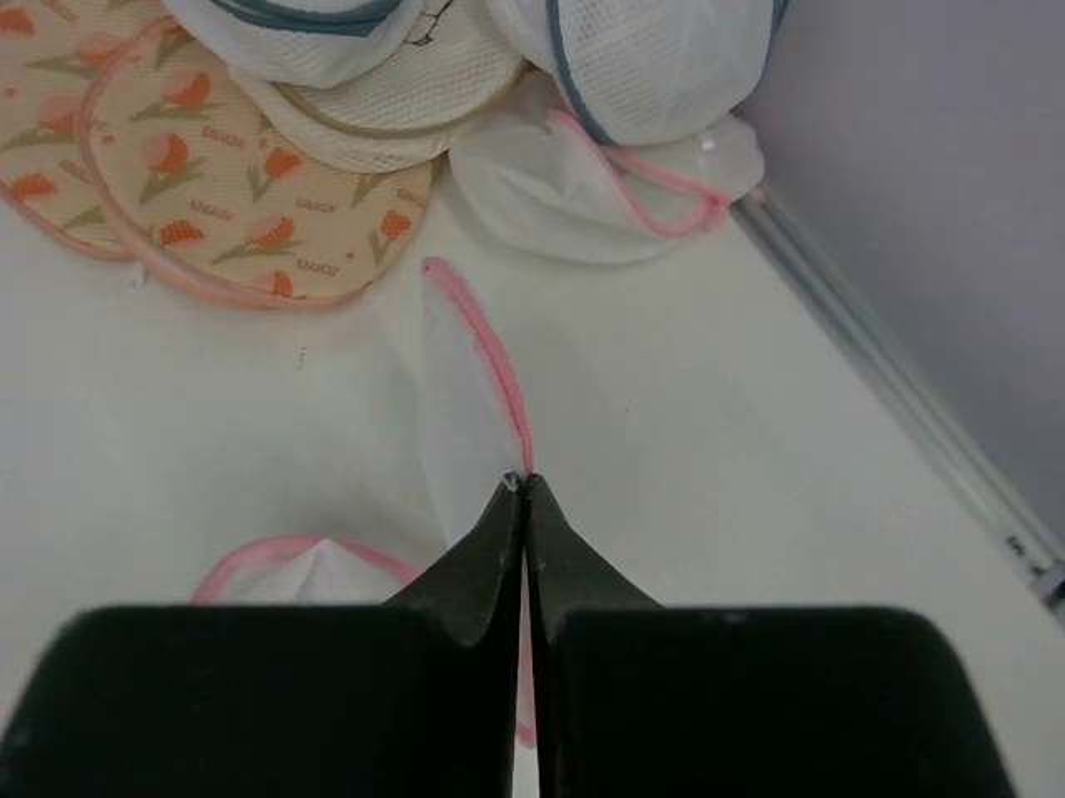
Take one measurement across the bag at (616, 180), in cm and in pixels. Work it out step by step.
True size ~ 16.9 cm
Opposite edges: (456, 144), (727, 206)
Apparent size = sqrt((727 - 456)**2 + (206 - 144)**2) = 278 px
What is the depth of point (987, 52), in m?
0.316
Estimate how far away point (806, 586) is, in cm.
35.7
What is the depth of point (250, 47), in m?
0.316
